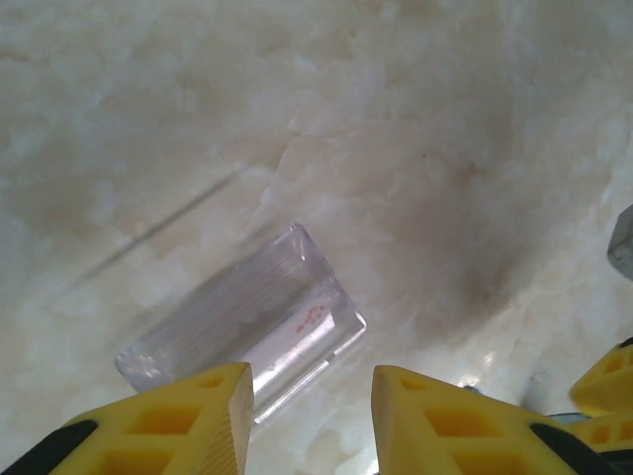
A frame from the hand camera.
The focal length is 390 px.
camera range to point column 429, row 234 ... 26.8 cm.
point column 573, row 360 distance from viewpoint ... 27.7 cm.
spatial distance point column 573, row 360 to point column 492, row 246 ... 10.1 cm.
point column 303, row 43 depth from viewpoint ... 26.8 cm.
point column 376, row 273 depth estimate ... 25.7 cm.
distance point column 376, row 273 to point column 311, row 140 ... 9.9 cm.
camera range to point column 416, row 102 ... 27.9 cm.
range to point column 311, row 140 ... 26.0 cm.
